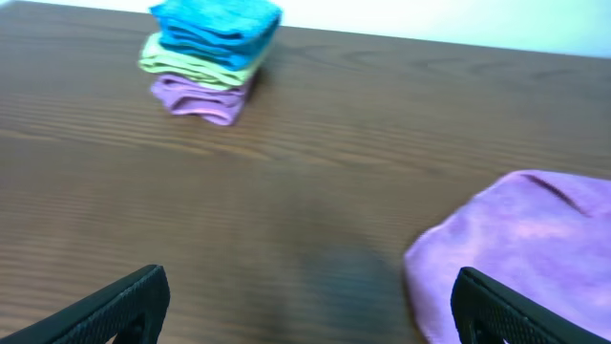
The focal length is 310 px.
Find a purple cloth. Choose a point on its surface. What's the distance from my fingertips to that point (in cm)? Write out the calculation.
Where the fingertips would meet: pixel (305, 282), depth: about 9.5 cm
Purple cloth: pixel (187, 99), depth: about 34.7 cm
Forward = object depth - fingertip depth = 34.7 - 9.5 = 25.2 cm
Right of the fingertips: about -13.5 cm
Down from the fingertips: about -11.5 cm
Distance = sqrt(forward^2 + right^2 + down^2) = sqrt(25.2^2 + (-13.5)^2 + (-11.5)^2) = 30.8 cm
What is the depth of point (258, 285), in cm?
22.7
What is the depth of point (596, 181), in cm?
32.9
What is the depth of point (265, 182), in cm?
29.7
